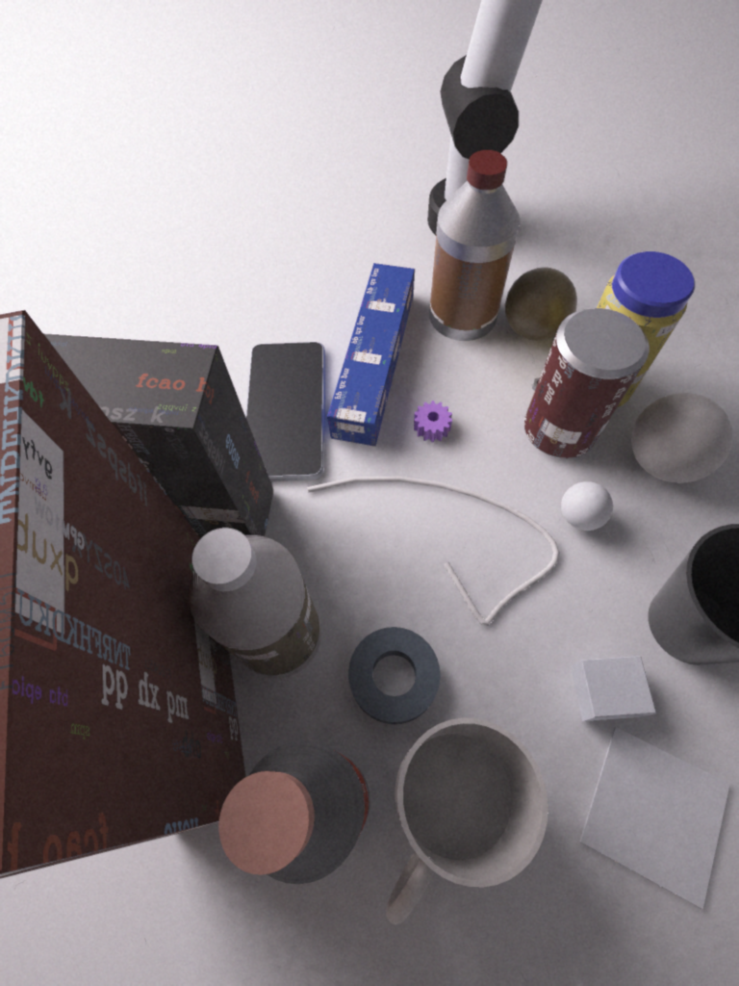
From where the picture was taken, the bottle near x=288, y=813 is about 7.6 inches away.
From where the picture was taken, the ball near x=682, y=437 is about 17.5 inches away.
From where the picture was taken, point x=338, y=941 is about 14.3 inches away.
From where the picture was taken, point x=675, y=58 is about 31.1 inches away.
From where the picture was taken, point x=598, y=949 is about 14.1 inches away.
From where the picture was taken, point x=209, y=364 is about 13.0 inches away.
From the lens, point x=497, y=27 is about 18.4 inches away.
